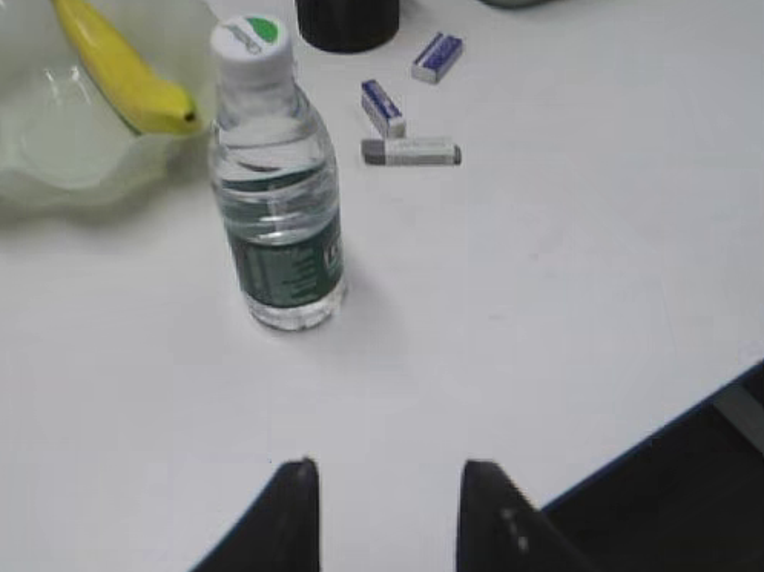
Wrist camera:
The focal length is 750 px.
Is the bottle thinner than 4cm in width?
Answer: No.
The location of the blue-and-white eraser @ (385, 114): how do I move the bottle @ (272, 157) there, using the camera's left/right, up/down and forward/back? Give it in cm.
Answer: 5.1cm right, 6.4cm up and 17.6cm forward.
